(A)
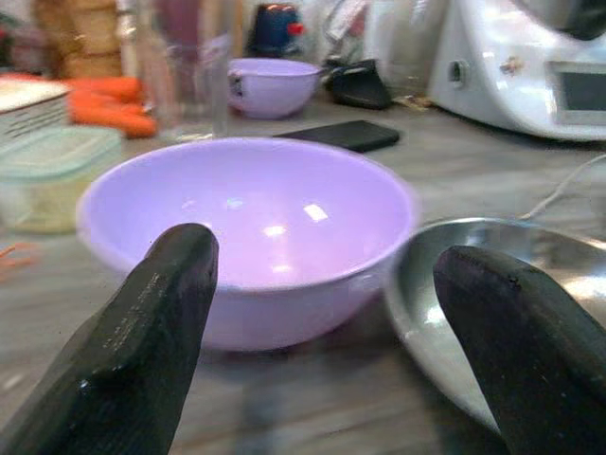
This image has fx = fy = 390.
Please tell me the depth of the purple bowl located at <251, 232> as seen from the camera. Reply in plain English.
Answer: About 21.8cm from the camera.
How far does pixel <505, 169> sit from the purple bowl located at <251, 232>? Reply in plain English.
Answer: Best guess: 30.7cm.
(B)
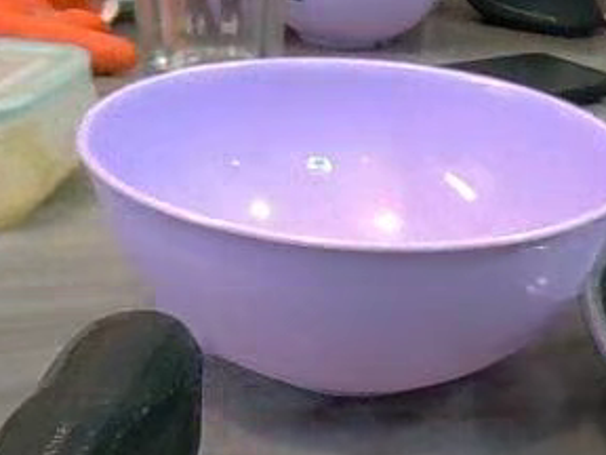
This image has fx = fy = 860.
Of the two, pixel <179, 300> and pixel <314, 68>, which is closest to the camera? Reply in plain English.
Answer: Pixel <179, 300> is closer.
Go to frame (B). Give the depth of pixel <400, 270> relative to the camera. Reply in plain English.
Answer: 16.9cm.
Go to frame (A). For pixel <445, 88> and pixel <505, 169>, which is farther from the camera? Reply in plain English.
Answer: The farther one is pixel <445, 88>.
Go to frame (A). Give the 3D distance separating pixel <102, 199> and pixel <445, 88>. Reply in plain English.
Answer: approx 55.2cm
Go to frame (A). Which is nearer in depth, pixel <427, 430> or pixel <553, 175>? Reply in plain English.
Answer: Pixel <427, 430> is nearer.
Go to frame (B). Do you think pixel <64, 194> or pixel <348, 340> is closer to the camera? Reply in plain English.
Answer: Pixel <348, 340> is closer to the camera.
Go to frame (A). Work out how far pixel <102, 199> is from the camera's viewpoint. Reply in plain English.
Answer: 16.5cm.
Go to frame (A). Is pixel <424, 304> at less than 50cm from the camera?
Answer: yep
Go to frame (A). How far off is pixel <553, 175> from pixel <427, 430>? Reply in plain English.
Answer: Roughly 35.2cm.
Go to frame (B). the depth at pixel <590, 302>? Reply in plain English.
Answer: Roughly 21.4cm from the viewpoint.
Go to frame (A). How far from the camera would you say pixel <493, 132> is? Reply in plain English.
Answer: The depth is 53.4cm.
